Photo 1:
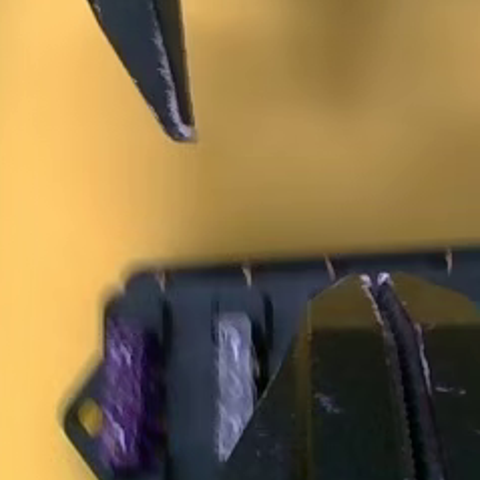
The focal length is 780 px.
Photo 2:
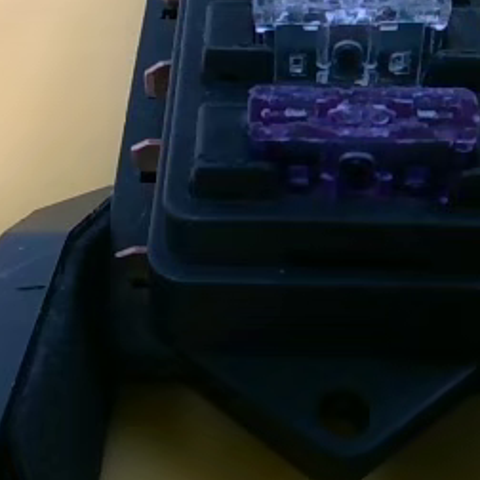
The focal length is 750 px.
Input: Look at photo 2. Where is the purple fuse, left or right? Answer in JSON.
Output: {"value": "right"}
